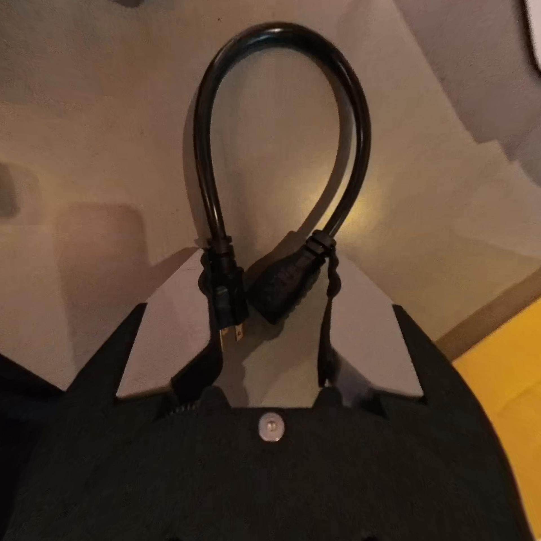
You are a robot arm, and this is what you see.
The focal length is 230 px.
Seen from the camera, the pronged plug near (228, 295) lies at a depth of 0.132 m.
Of the two, the spot at (130, 58) and the spot at (469, 348), the one nearest the camera is the spot at (130, 58).
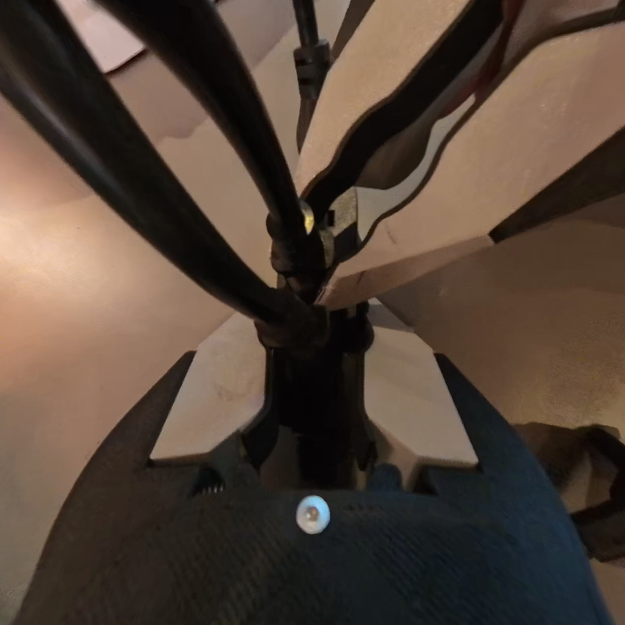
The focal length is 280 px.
Seen from the camera, the black plug near (299, 253) lies at a depth of 0.088 m.
Of the two, the spot at (564, 385) and the spot at (96, 118), the one nearest the camera is the spot at (96, 118).
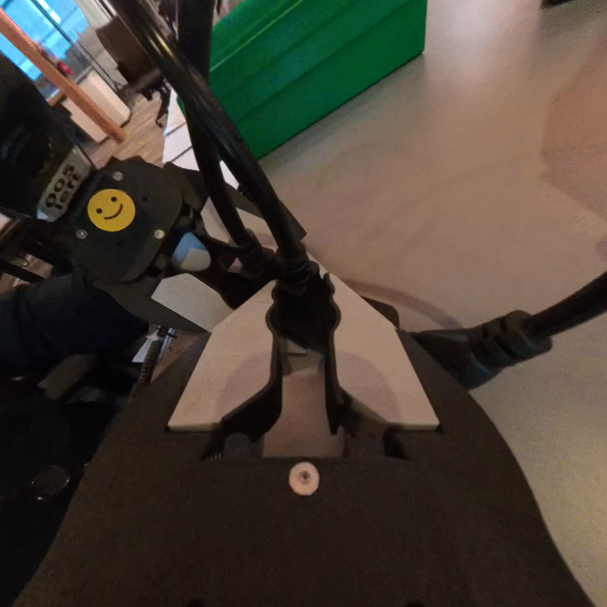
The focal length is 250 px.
Seen from the camera, the yellow smiley sticker near (111, 210) lies at a depth of 0.150 m.
Of the two, the beige table near (427, 197) and the green box near (312, 65), the one nearest the camera is the beige table.
